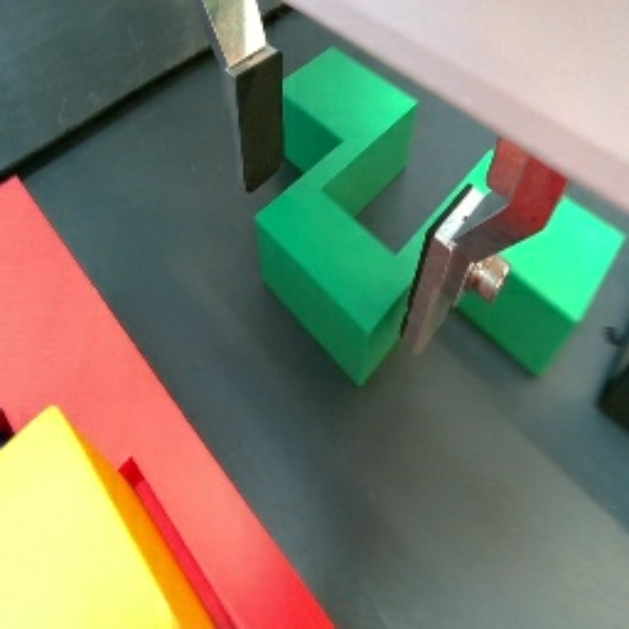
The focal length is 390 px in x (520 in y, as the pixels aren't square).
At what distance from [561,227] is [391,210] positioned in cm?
7.7

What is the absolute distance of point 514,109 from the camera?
0.190ft

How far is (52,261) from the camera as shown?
0.113 meters

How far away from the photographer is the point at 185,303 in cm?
17.5

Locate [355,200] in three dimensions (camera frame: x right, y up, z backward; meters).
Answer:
(0.024, 0.044, -0.191)

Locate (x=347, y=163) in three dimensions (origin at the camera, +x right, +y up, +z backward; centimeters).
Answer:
(1.8, 5.2, -17.2)

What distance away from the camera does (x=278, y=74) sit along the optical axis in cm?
16.0

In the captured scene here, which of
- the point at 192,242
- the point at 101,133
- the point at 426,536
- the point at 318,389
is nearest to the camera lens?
the point at 426,536

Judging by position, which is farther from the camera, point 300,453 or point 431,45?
point 300,453

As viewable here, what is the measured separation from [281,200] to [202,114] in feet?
0.372

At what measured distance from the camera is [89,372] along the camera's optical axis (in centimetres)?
9.7

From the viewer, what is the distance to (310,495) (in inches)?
5.38

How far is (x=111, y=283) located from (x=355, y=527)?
13.6 cm

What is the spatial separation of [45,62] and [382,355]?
0.723 ft

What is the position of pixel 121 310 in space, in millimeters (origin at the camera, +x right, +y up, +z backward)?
(-84, 2, -173)

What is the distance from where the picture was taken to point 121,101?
0.813 feet

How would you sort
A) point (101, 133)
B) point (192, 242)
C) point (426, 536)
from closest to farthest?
point (426, 536), point (192, 242), point (101, 133)

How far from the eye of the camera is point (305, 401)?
0.153m

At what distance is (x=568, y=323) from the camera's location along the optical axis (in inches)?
5.36

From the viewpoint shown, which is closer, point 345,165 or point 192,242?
point 345,165

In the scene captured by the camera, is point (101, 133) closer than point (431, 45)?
No

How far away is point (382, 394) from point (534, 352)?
0.062 meters

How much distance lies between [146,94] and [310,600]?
10.09 inches
